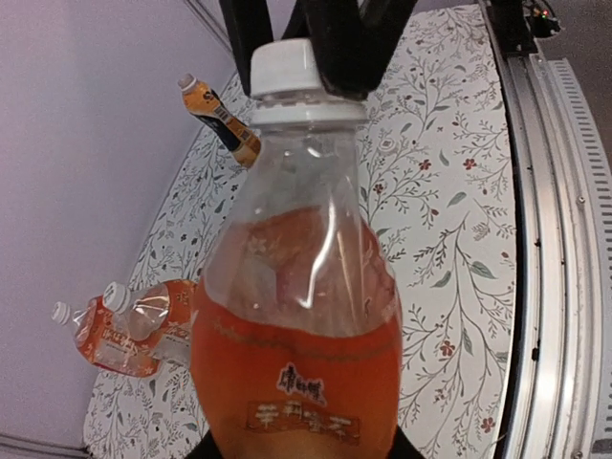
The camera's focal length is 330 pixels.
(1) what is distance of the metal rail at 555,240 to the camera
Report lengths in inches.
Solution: ~11.3 in.
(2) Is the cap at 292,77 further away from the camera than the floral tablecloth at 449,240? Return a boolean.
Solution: False
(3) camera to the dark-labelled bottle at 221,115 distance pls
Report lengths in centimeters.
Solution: ~50.1 cm.
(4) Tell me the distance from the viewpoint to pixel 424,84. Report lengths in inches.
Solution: ~19.6 in.
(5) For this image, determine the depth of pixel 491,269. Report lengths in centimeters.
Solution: ~31.5 cm.
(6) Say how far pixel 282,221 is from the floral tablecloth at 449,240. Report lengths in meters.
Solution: ~0.335 m.
